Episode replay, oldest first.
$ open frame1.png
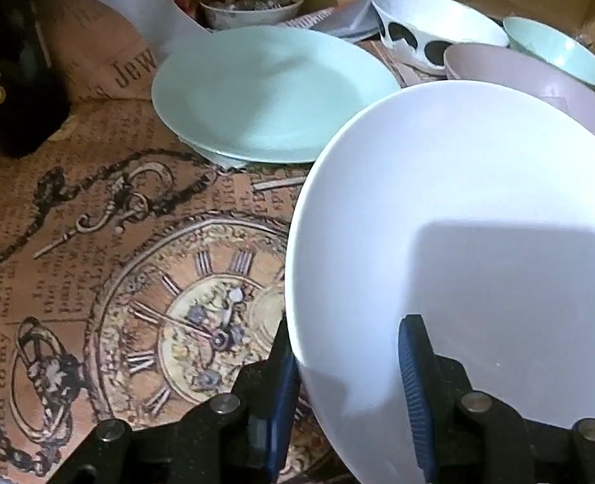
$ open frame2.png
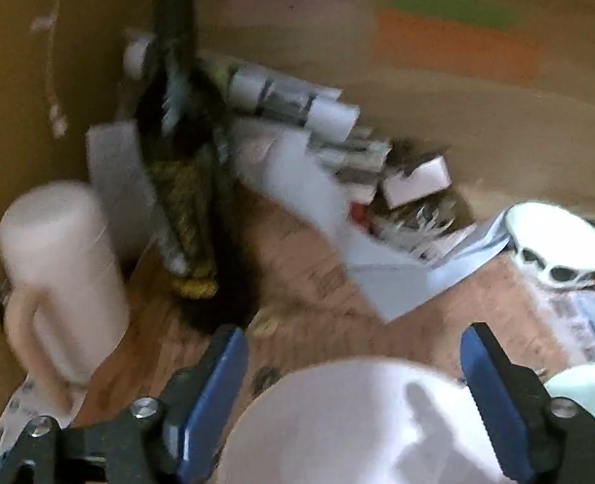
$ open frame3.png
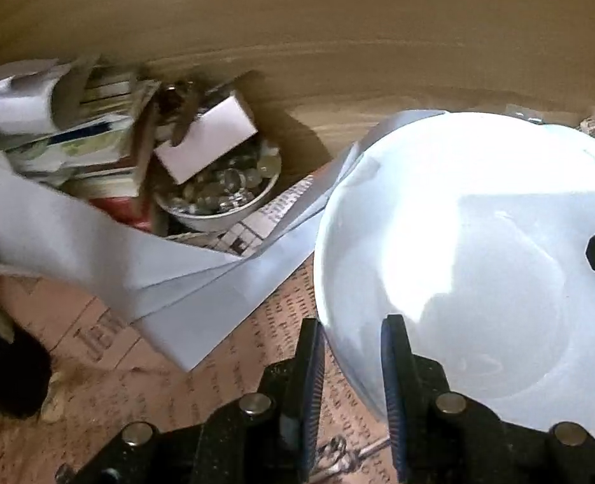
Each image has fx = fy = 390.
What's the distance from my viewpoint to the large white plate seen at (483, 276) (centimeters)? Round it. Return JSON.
{"estimate_cm": 14}
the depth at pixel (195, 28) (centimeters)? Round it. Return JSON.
{"estimate_cm": 27}
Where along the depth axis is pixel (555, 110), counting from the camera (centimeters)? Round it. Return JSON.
{"estimate_cm": 38}
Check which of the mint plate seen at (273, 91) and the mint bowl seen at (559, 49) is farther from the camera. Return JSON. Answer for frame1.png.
{"estimate": "mint bowl"}
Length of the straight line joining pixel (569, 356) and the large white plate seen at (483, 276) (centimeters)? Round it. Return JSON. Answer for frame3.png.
{"estimate_cm": 5}
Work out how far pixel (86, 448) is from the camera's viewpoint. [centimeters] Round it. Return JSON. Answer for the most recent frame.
{"estimate_cm": 20}
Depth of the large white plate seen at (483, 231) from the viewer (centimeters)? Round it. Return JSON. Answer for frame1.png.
{"estimate_cm": 15}
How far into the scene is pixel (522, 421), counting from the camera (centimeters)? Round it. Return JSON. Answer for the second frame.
{"estimate_cm": 6}
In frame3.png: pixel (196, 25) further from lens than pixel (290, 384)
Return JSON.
{"estimate": true}
